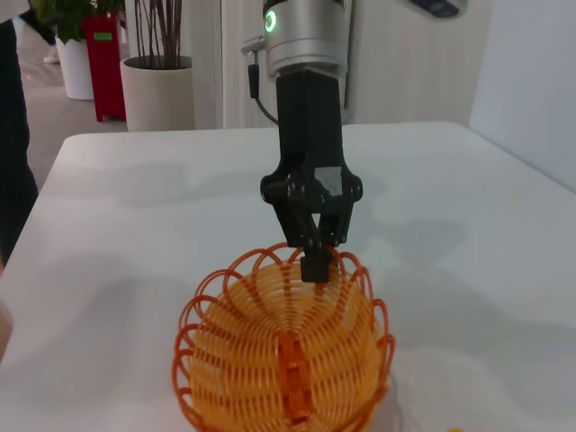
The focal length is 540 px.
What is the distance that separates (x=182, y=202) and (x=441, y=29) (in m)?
0.59

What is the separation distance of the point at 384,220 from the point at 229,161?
0.782 feet

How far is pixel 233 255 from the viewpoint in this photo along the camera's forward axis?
0.49 meters

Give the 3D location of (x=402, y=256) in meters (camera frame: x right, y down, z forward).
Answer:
(0.099, 0.035, 0.495)

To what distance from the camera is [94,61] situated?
3.06 m

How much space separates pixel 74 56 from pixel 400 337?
3378mm

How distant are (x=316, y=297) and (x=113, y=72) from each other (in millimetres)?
3032

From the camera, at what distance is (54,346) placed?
0.37m

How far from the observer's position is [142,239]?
0.51m

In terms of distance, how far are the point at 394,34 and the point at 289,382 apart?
0.94 metres

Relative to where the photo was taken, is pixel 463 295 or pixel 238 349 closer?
pixel 238 349

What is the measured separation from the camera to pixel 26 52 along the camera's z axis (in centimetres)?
406.3

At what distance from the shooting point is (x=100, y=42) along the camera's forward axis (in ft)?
9.87

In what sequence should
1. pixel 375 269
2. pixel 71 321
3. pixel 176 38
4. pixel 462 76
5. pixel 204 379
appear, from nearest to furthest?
1. pixel 204 379
2. pixel 71 321
3. pixel 375 269
4. pixel 462 76
5. pixel 176 38

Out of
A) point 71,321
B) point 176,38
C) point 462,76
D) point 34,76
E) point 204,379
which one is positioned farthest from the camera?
point 34,76

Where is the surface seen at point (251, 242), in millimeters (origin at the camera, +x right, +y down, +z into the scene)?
(-40, 24, 511)

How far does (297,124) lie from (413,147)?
440mm

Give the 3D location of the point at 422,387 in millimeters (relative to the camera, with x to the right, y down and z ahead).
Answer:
(81, 107, 345)

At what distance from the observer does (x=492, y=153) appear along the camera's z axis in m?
0.75

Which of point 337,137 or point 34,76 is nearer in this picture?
point 337,137

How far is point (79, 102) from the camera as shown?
3.52 m

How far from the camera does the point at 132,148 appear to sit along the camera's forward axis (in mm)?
736
